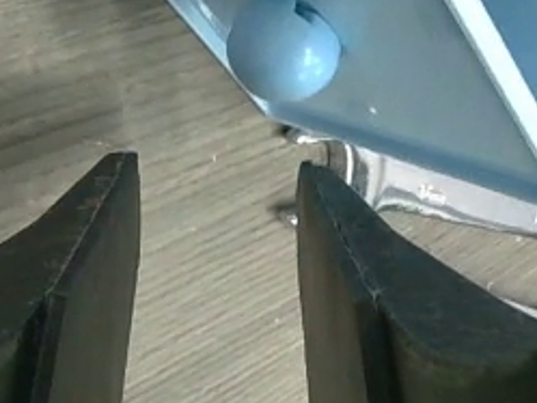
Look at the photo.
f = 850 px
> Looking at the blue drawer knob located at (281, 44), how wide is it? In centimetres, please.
Roughly 1.9 cm
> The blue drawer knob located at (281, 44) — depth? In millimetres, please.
Roughly 136 mm
